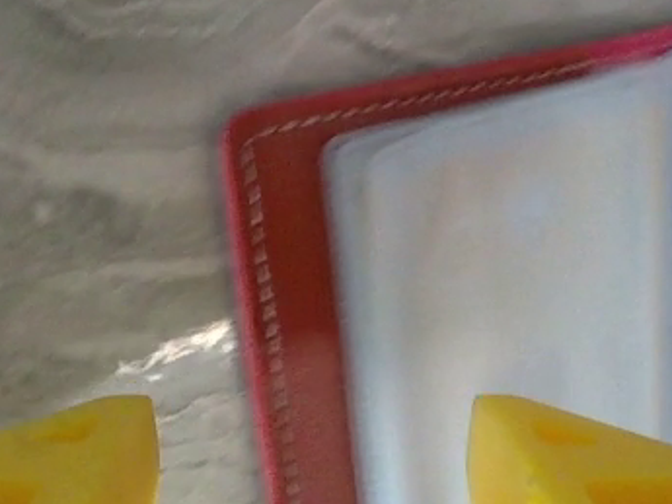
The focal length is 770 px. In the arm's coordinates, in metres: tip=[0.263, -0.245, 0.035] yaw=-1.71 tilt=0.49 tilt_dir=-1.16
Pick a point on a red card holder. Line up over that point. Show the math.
Red card holder: pixel (277, 141)
Going straight down, the gripper lands at: (256, 368)
Gap right in the picture ≈ 0.003 m
Gap up in the picture ≈ 0.034 m
Picture right, in the arm's axes = (cos(yaw), sin(yaw)) = (cos(-1.71), sin(-1.71)) = (-0.139, -0.990)
Picture up, in the arm's axes = (-sin(yaw), cos(yaw)) = (0.990, -0.139)
Move = gap right · picture right + gap up · picture up = 0.003 · (-0.139, -0.990) + 0.034 · (0.990, -0.139) = (0.033, -0.008) m
New position = tip + move = (0.263, -0.245) + (0.033, -0.008) = (0.296, -0.253) m
Distance to move = √(0.033² + (-0.008)²) = 0.034 m
Lined up to begin with (within 0.02 m)? 0.034 ≥ 0.02, so no
